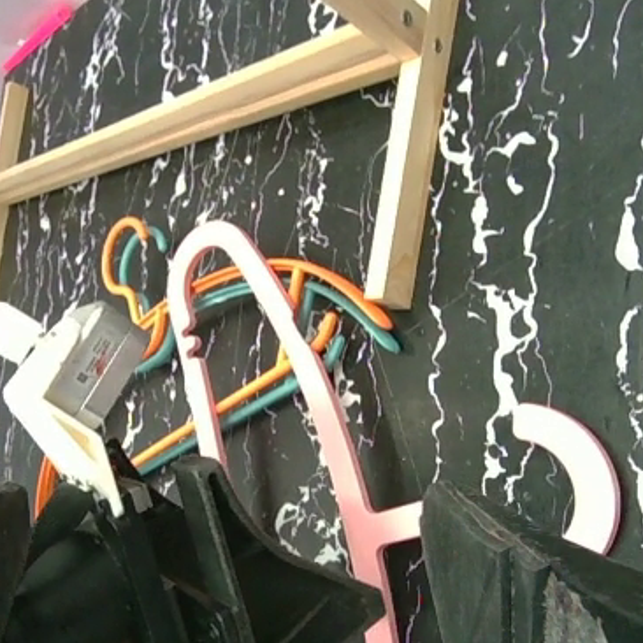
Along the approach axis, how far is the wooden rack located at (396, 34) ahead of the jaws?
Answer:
Something like 26.9 centimetres.
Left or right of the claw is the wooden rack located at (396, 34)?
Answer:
Right, judging by the image.
